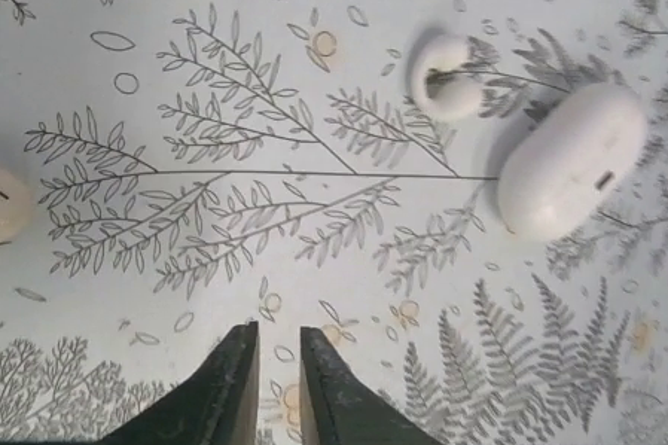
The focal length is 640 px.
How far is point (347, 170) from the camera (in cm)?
21.1
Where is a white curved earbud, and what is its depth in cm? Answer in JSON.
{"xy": [442, 55], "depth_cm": 20.8}
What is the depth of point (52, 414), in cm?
18.9
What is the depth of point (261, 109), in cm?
19.3
